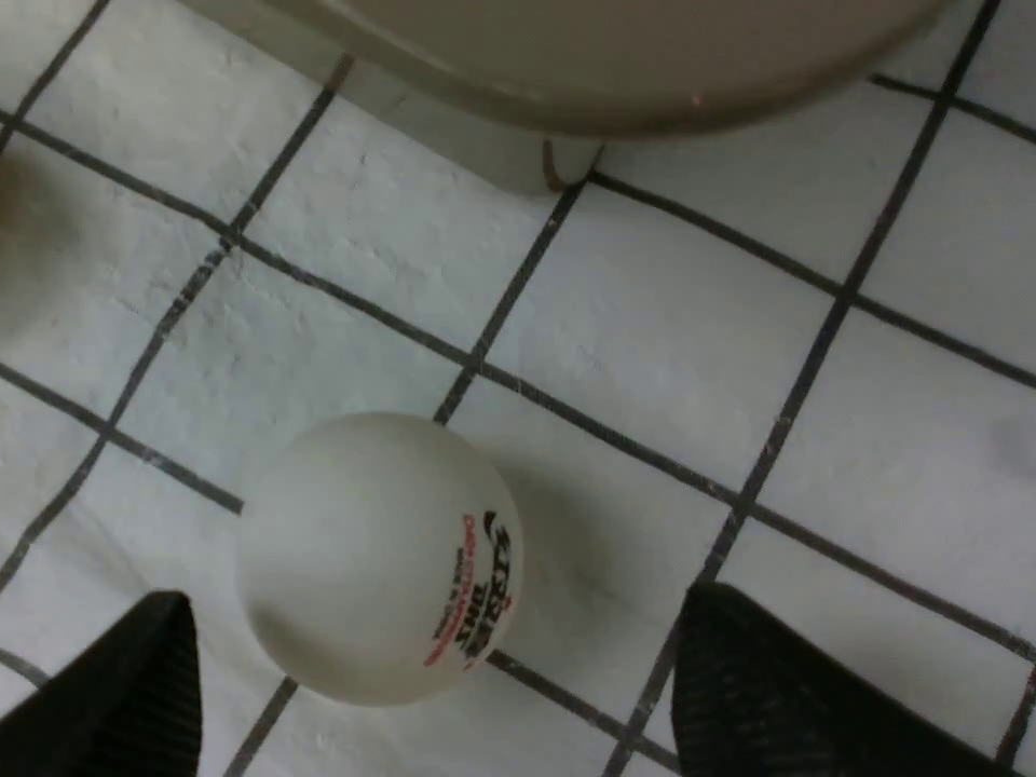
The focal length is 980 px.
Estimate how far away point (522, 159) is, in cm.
14.8
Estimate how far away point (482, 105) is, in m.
0.080
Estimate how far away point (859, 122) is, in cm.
16.8
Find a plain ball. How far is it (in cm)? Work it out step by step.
Location: (382, 535)
Edge pixels: (379, 413), (379, 705)
Span in the image = 705 - 413 = 292 px
Real span ≈ 3.8 cm
Depth = focal length * real span / span in the image = 980 * 3.8 / 292 = 12.8 cm
